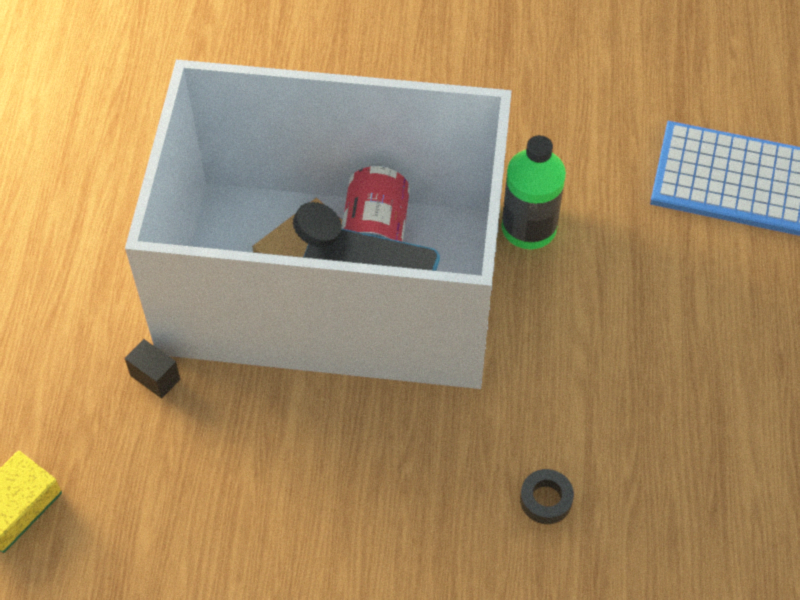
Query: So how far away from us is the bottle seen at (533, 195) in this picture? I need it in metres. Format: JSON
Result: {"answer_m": 1.6}
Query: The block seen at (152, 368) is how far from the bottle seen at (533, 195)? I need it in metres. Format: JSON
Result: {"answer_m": 0.5}
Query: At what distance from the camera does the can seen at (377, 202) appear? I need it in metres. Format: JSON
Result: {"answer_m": 1.6}
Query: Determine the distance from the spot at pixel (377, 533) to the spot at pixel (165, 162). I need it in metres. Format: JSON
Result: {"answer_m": 0.5}
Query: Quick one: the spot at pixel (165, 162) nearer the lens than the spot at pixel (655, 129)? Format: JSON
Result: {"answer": true}
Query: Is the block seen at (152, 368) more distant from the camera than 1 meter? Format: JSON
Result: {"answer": true}
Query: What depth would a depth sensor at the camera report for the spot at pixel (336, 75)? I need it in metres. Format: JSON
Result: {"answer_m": 1.6}
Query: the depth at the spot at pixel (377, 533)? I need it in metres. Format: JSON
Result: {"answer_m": 1.5}
